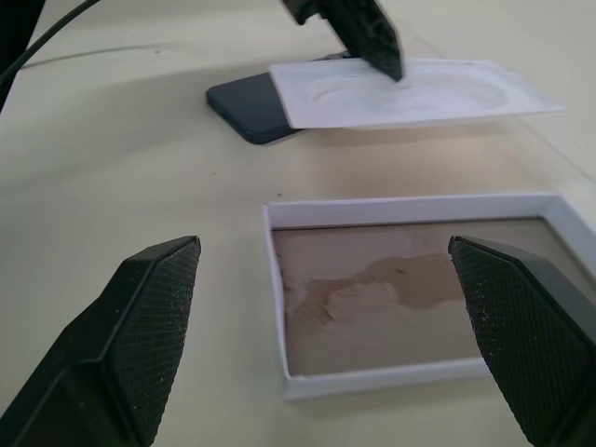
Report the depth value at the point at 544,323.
Close to 0.064 meters.
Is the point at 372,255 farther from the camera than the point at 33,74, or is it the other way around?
The point at 33,74 is further away.
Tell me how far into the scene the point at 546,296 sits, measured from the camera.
0.064 meters.
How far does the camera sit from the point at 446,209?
Approximately 0.219 meters.
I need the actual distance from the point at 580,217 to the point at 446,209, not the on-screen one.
Somewhere around 0.076 meters.
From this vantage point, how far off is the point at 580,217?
Its depth is about 0.211 meters.
